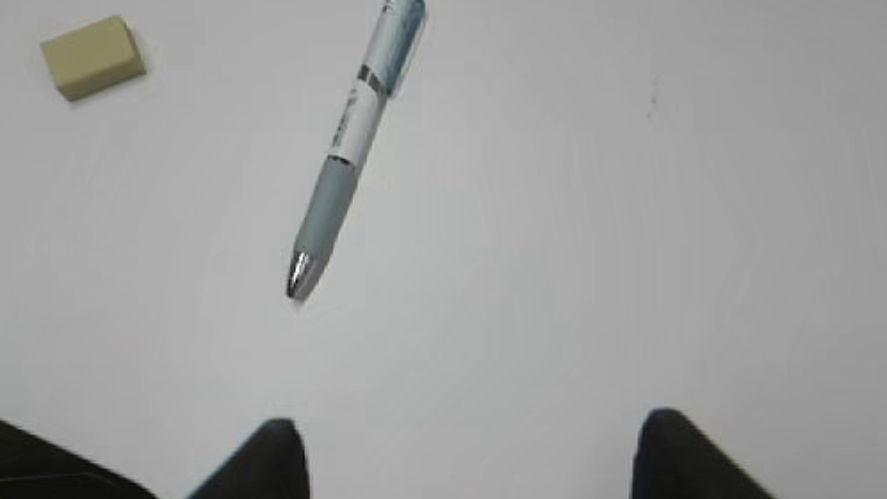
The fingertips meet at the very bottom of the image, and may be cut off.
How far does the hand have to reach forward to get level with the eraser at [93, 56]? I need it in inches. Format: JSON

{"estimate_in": 9.6}

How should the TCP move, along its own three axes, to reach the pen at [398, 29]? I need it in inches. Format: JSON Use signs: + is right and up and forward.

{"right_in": -1.0, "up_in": 1.1, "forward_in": 9.9}

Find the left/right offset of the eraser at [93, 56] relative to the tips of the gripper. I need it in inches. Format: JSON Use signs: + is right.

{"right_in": -5.4}

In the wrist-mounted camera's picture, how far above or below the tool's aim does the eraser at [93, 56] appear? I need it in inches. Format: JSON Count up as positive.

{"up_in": 0.8}

